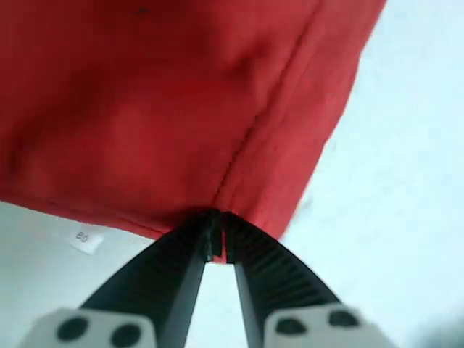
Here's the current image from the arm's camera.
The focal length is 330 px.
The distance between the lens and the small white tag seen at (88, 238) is 147 millimeters.
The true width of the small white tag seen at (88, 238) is 11 millimeters.
